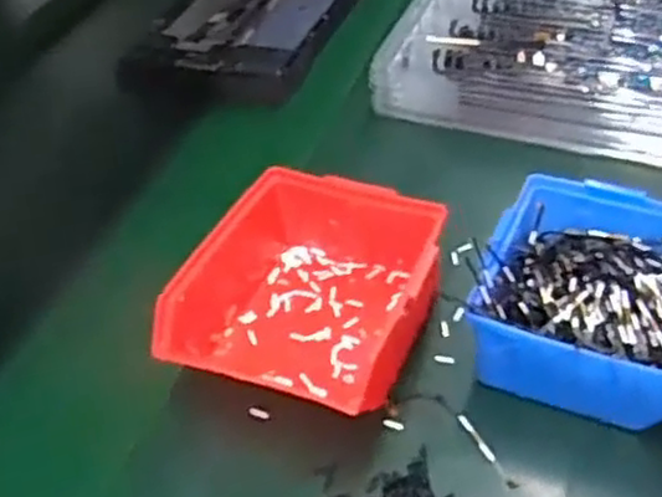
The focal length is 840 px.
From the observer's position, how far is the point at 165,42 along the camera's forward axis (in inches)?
30.34

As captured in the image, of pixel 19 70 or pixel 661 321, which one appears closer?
pixel 661 321

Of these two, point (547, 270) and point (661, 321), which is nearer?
point (661, 321)

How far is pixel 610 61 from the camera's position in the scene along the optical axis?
61.8 centimetres

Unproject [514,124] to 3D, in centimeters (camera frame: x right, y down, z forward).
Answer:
(14.3, -9.5, 63.8)

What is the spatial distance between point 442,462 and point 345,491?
5.1cm

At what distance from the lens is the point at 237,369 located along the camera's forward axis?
1.698ft

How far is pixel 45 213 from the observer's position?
0.78 meters

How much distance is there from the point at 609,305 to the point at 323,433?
171 millimetres

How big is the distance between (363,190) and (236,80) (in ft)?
0.84

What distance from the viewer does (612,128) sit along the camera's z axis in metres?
0.60

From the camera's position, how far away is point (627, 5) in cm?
67.4

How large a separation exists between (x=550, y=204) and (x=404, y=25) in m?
0.25

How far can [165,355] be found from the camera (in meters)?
0.49

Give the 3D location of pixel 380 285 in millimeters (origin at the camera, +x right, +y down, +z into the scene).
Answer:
(34, 23, 552)

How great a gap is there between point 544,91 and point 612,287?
0.22 metres

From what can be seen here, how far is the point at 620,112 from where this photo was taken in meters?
0.60

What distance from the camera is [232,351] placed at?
1.736 feet

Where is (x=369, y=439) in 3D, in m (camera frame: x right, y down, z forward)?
(0.024, 0.101, 0.480)

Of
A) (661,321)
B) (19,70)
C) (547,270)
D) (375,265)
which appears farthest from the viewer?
(19,70)

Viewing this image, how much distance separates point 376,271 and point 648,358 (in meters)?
0.19

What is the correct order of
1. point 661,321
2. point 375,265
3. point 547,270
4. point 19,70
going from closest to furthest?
point 661,321 → point 547,270 → point 375,265 → point 19,70
